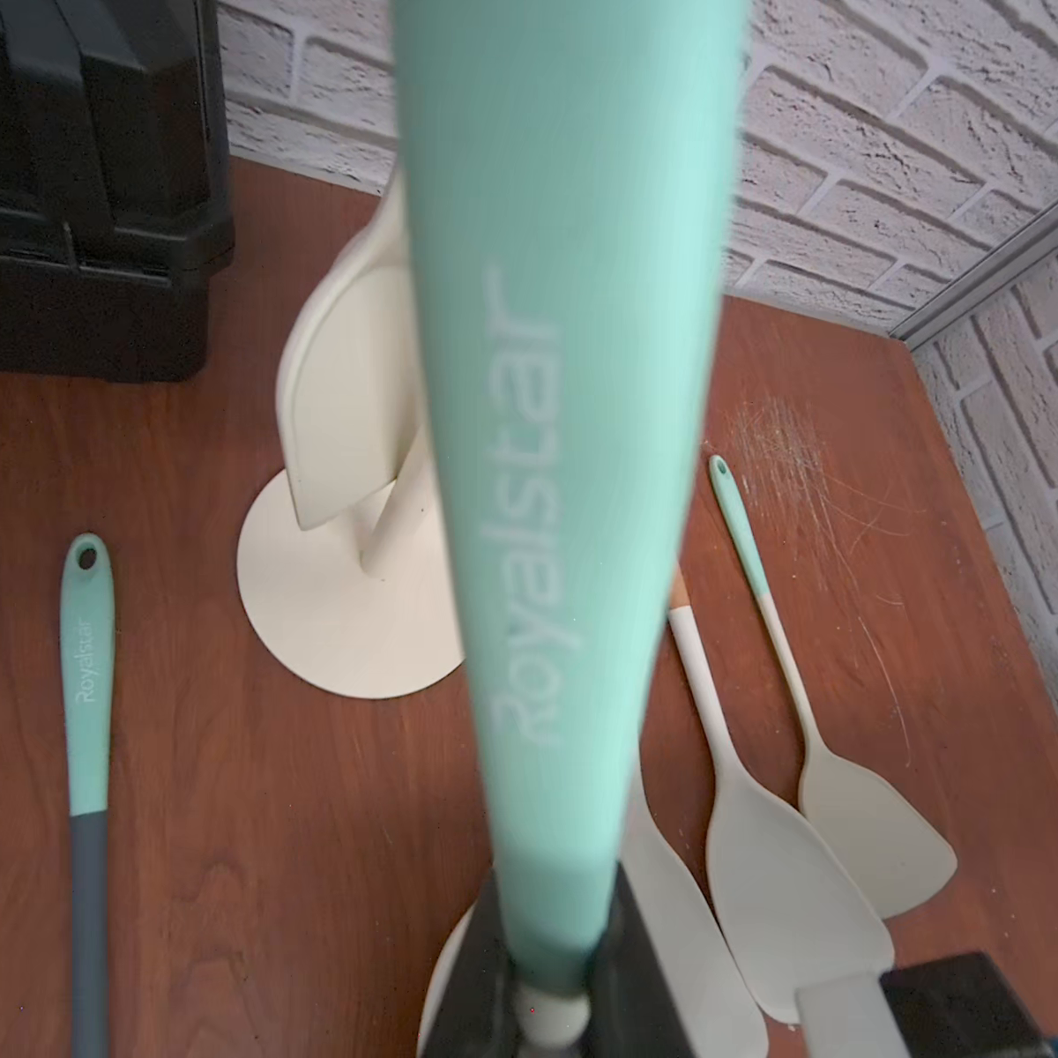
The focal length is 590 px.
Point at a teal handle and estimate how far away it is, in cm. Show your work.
Location: (721, 475)
Endpoints: (713, 455), (764, 594)
Span in the image = sqrt((764 - 713)**2 + (594 - 455)**2) = 148 px
Actual span ~ 11.1 cm
Depth = focal length * actual span / span in the image = 590 * 11.1 / 148 = 44.2 cm
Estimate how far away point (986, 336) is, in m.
0.670
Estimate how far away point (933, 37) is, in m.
0.430
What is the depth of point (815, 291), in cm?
65.6
